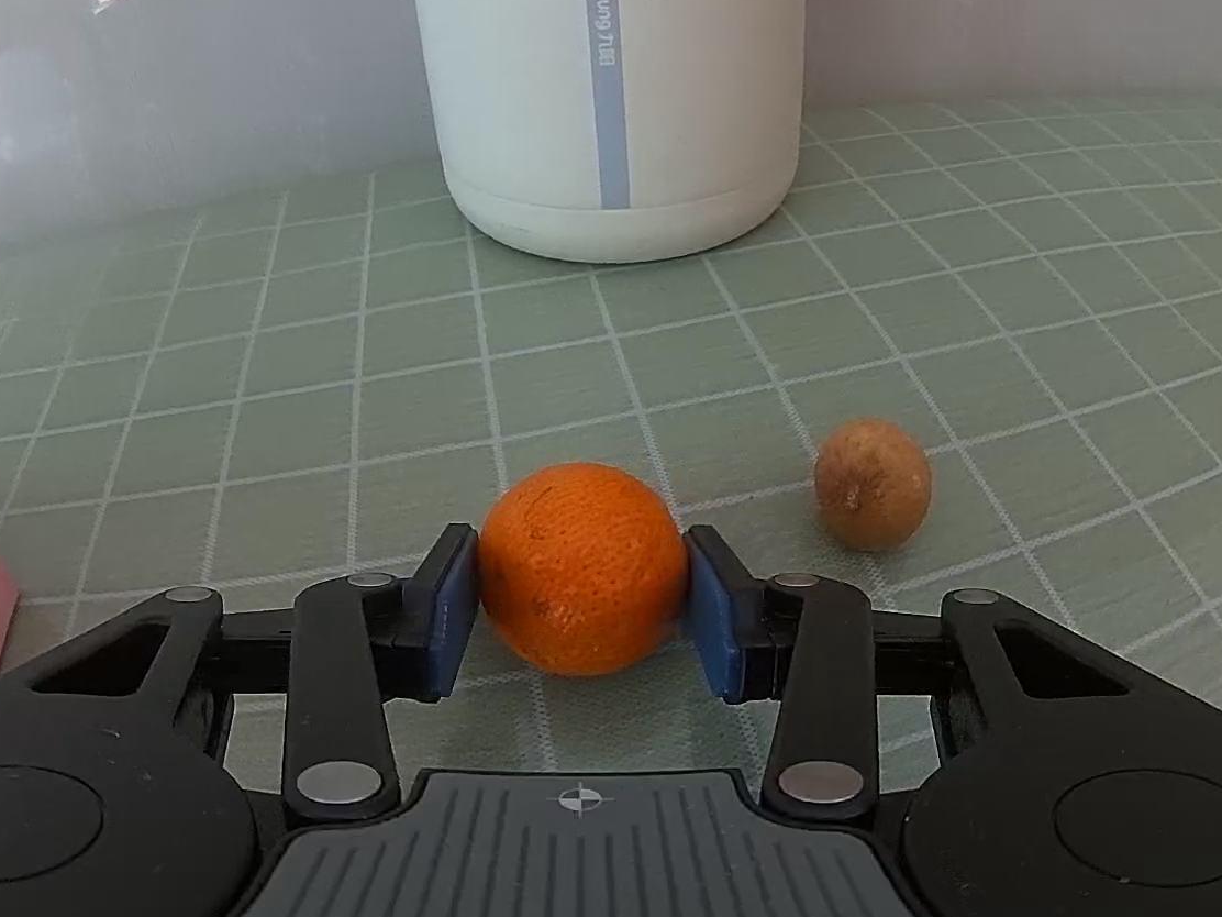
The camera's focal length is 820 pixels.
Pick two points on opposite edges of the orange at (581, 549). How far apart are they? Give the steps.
Actual size ≈ 3.5 cm
Endpoints: (578, 463), (587, 675)
Apparent size = √((587 - 578)² + (675 - 463)²) = 212 px
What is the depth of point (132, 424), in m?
0.211
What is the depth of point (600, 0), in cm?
20.0
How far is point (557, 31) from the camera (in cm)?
20.7
